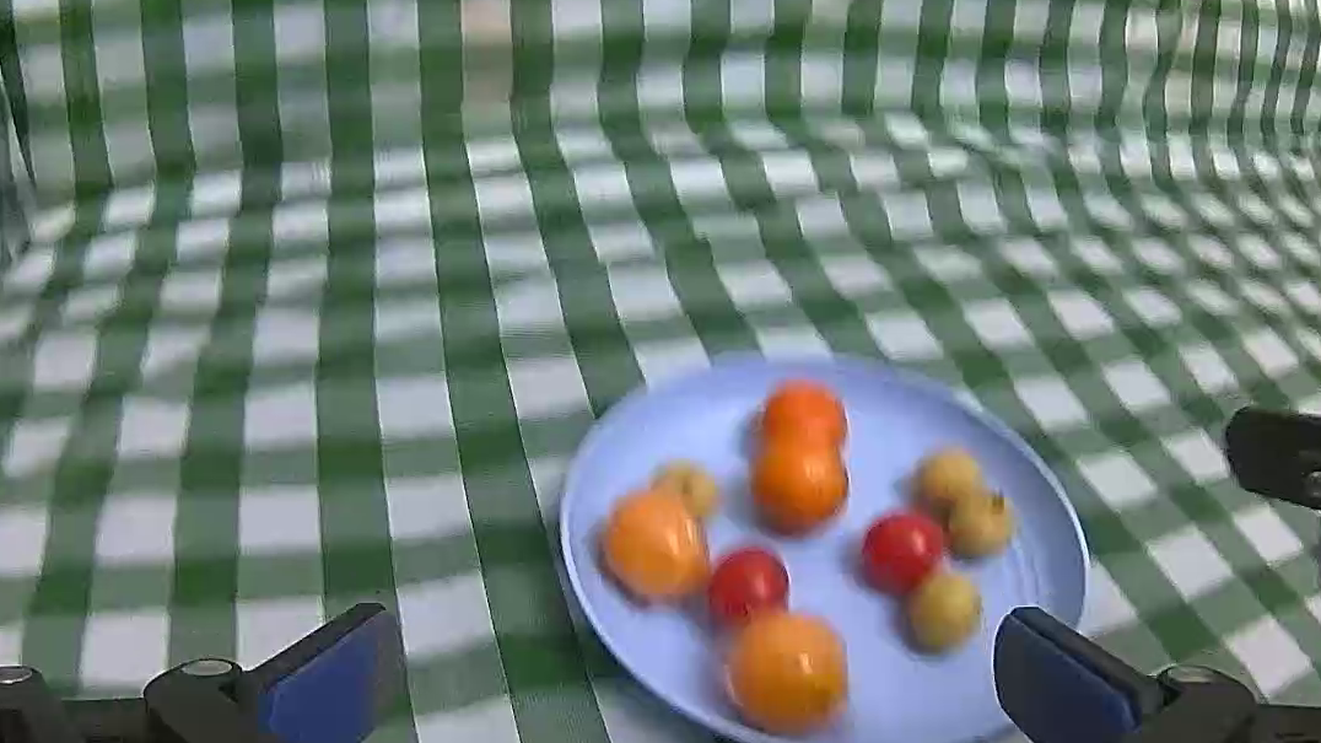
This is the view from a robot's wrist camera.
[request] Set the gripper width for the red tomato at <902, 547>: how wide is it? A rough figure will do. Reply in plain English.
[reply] Around 33 mm, I'd say.
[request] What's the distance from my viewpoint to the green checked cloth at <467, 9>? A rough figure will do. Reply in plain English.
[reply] Roughly 543 mm from the viewpoint.
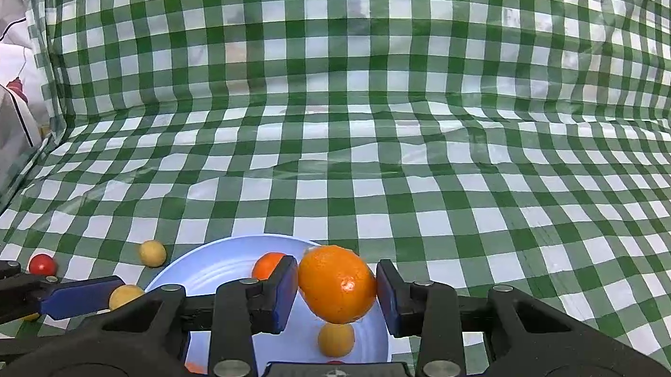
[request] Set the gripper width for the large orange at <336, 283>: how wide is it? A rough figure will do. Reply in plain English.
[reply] Around 28 mm, I'd say.
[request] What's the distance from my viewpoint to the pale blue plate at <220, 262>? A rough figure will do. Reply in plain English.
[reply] Roughly 295 mm from the viewpoint.
